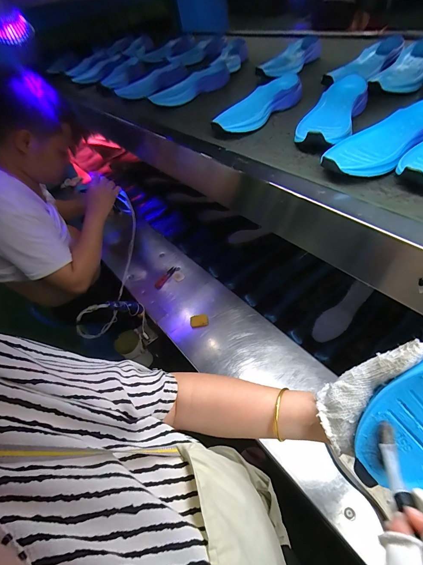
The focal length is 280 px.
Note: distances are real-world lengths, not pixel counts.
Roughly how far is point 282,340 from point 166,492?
0.570 metres

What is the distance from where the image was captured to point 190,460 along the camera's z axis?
0.753ft

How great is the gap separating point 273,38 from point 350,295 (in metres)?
0.921

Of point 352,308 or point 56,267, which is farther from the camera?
point 56,267

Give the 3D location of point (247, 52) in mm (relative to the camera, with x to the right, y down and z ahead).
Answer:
(129, -775, 1015)

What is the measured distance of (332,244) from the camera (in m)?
0.872

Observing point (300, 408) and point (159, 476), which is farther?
point (300, 408)

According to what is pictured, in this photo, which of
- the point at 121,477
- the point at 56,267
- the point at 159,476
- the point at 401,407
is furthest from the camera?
the point at 56,267

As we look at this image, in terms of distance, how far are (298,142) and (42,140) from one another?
2.466ft

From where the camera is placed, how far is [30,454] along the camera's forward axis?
0.542 ft

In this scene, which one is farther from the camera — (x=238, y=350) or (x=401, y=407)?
(x=238, y=350)

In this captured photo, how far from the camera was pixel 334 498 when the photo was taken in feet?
1.593

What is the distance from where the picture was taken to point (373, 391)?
0.252m

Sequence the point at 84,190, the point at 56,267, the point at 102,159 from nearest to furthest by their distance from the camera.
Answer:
1. the point at 56,267
2. the point at 84,190
3. the point at 102,159

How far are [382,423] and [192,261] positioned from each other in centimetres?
86.0

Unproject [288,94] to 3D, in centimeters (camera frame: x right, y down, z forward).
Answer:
(17.0, -40.4, 63.5)

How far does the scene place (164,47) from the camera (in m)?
1.300

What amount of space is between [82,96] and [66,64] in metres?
0.632

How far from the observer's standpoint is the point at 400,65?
0.648 m

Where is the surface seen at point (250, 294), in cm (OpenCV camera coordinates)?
(13.2, 4.4, 90.8)

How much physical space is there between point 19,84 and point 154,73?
40.1 cm

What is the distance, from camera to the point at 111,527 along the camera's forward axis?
0.160 meters

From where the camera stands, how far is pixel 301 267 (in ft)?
3.105
